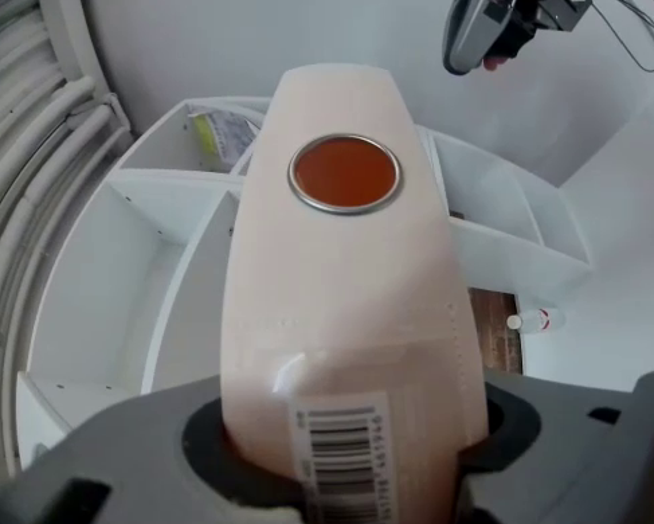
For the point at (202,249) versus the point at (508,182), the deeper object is the point at (508,182).
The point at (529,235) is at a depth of 31.4 cm.
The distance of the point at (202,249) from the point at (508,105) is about 91.4 cm.
